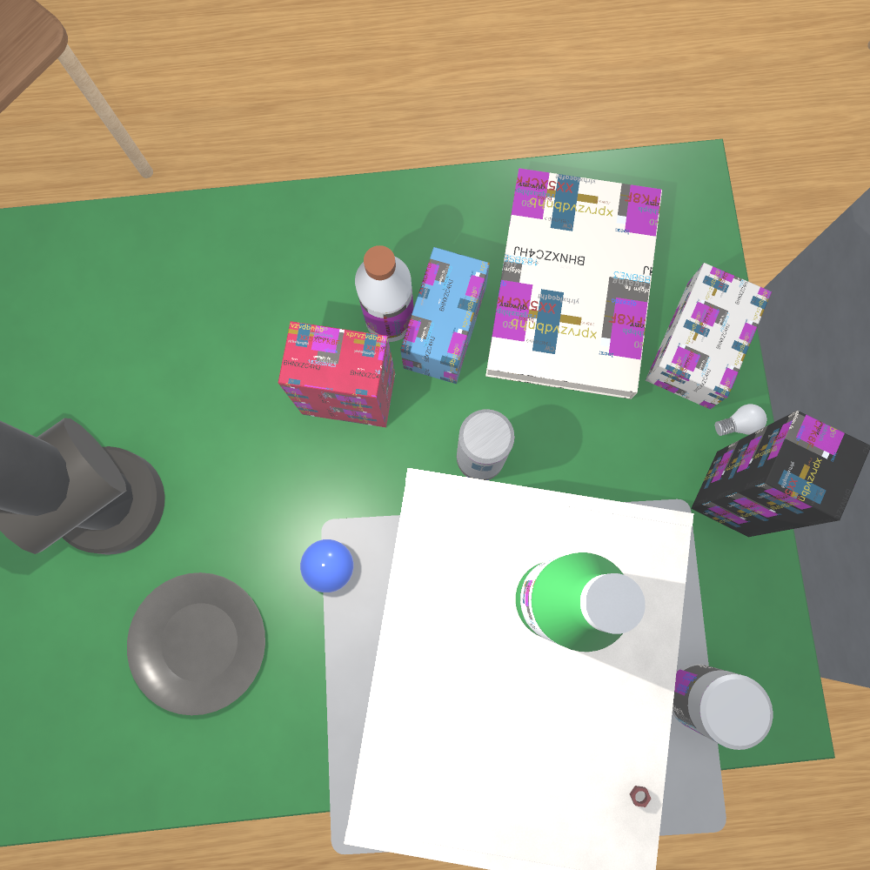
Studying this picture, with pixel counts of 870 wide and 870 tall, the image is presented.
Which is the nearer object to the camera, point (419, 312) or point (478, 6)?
point (419, 312)

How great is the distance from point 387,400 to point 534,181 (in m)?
0.31

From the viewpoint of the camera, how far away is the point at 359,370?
0.79 metres

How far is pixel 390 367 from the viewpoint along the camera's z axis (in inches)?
34.36

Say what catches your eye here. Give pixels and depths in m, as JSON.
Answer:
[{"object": "can", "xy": [484, 444], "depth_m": 0.790}, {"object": "box", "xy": [708, 337], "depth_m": 0.884}]

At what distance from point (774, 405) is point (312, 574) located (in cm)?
109.1

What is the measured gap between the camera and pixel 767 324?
1587 mm

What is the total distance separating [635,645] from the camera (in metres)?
0.64

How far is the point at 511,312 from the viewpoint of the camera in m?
0.92

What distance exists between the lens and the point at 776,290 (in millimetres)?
1534

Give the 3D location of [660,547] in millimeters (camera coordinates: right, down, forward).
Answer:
(177, 88, 653)

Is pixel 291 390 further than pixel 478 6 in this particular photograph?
No

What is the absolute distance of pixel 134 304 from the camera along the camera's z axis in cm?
96.0

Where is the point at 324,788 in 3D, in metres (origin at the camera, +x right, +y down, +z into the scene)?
(-0.114, 0.365, 0.860)

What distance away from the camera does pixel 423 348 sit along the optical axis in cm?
86.8

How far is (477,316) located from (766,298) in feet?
1.02

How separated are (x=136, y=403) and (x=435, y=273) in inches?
14.46

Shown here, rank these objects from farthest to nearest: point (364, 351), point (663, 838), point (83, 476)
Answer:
1. point (663, 838)
2. point (364, 351)
3. point (83, 476)
